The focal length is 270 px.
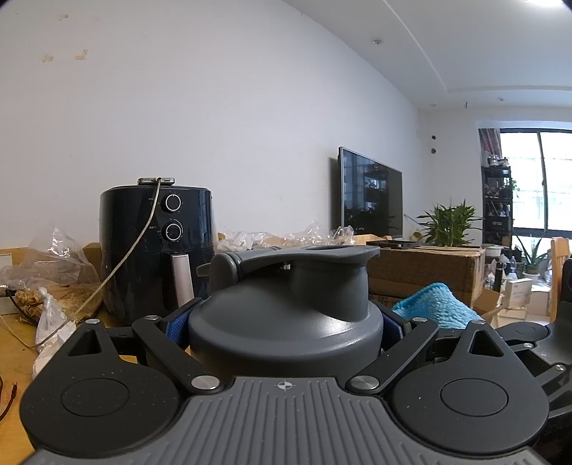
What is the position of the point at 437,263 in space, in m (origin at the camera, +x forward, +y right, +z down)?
(0.395, 0.251, 0.050)

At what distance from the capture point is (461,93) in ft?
7.404

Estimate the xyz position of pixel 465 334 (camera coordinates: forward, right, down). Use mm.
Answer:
(76, 64, 36)

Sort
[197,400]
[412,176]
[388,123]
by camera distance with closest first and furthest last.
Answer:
[197,400] < [388,123] < [412,176]

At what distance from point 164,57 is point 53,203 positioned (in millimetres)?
697

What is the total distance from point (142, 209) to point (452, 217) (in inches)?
73.14

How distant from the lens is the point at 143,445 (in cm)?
3.5

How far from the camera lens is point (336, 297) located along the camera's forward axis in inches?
3.54

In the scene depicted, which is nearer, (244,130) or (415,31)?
(244,130)

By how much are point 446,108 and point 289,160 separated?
262.0 centimetres

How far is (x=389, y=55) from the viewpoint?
182.9 centimetres

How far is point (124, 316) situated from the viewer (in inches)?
17.76

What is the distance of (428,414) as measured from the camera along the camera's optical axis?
0.146ft

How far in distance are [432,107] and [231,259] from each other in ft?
11.526

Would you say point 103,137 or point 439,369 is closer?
point 439,369

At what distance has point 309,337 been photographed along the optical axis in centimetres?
8.5

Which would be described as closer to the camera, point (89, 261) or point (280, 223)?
point (89, 261)

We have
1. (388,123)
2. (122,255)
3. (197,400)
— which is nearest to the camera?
(197,400)

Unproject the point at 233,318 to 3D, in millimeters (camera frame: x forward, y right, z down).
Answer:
(92, -19, 30)

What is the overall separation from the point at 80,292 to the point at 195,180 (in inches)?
23.98

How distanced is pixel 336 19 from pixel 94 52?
1.574 m

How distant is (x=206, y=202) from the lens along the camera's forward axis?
1.921ft

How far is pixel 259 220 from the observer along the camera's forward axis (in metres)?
1.237
